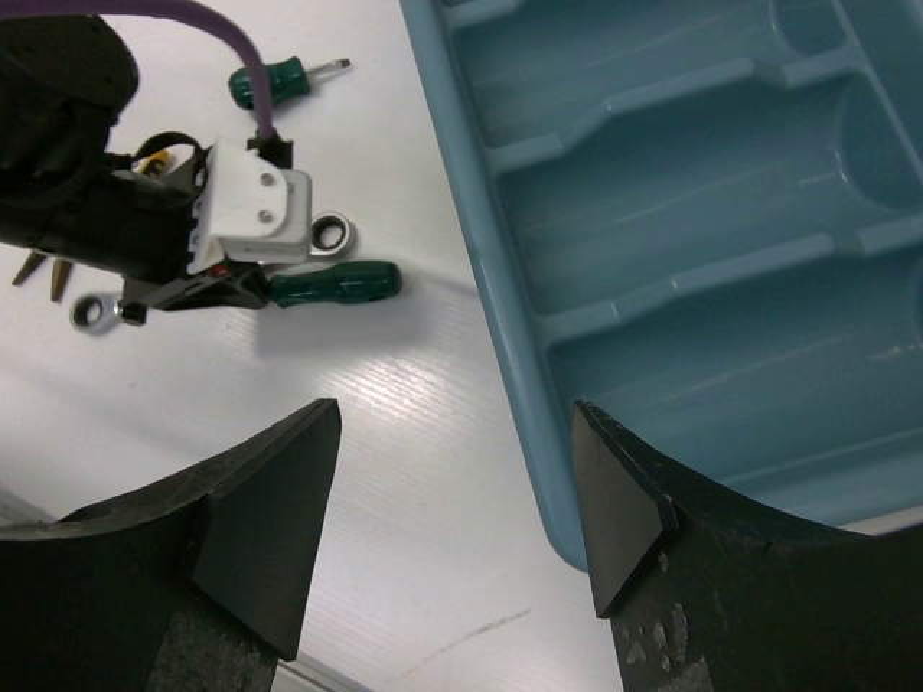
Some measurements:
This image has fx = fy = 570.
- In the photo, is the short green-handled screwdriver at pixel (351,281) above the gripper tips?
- Yes.
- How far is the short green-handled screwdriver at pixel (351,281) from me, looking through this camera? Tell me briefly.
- 39.5 cm, roughly.
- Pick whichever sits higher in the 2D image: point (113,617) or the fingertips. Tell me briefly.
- The fingertips are higher in the 2D image.
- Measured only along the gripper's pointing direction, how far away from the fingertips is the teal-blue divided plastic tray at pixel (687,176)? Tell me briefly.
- About 25.7 cm.
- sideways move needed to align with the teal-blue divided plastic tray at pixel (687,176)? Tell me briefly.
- About 15.1 cm to the right.
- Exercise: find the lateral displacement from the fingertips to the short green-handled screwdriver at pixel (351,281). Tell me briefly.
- Looks like 8.1 cm to the left.
